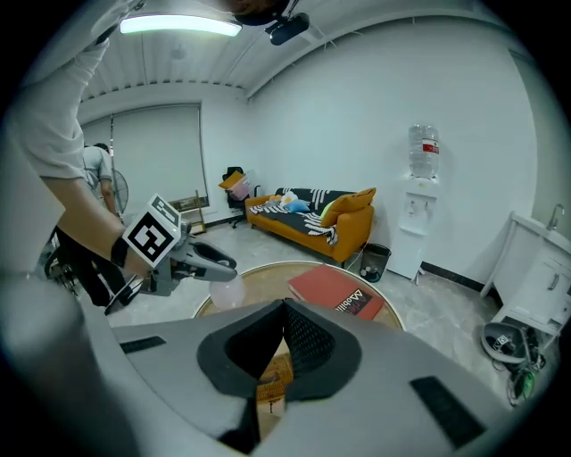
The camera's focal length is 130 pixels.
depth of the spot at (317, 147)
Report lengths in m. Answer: Approx. 1.605 m
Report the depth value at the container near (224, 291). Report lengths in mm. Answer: Approx. 230 mm
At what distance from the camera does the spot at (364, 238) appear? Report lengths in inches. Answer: Approx. 53.5 in
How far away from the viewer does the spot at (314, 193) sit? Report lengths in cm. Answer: Approx. 178.6 cm
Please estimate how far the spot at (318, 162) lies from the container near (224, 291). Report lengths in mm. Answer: Approx. 1843 mm
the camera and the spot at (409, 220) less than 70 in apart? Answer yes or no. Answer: Yes
